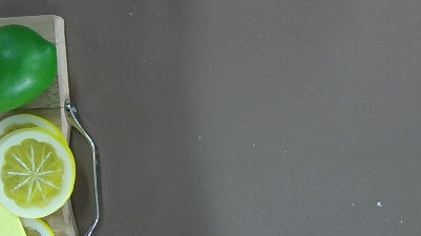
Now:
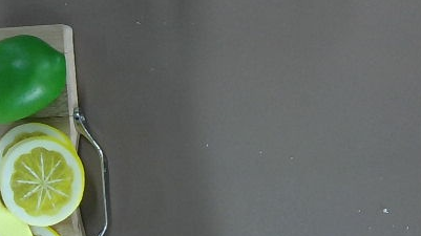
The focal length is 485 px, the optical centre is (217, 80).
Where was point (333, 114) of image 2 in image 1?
[326, 107]
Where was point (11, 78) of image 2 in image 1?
[0, 68]
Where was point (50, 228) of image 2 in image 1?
[41, 220]
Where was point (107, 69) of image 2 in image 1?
[99, 61]
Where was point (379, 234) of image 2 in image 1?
[372, 227]
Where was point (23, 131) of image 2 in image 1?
[14, 122]
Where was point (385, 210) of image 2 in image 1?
[379, 203]
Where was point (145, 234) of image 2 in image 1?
[137, 227]
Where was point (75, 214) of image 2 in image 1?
[66, 206]
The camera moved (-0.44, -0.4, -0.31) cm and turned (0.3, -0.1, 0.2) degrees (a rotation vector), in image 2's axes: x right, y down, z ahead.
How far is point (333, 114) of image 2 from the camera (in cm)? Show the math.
Same point in image 1: (326, 107)
Lens distortion: small
Corrected for the turn = (326, 107) rotated by (-0.3, 0.1, -0.2) degrees = (327, 109)
Disparity in x = 327 - 333 = -6 px, too small to triangulate
Depth: about 34.6 cm
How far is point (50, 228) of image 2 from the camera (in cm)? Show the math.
Same point in image 1: (41, 220)
Lens distortion: small
Corrected for the turn = (41, 220) rotated by (-0.3, 0.1, -0.2) degrees = (42, 223)
Disparity in x = 42 - 50 = -8 px, too small to triangulate
Depth: about 34.1 cm
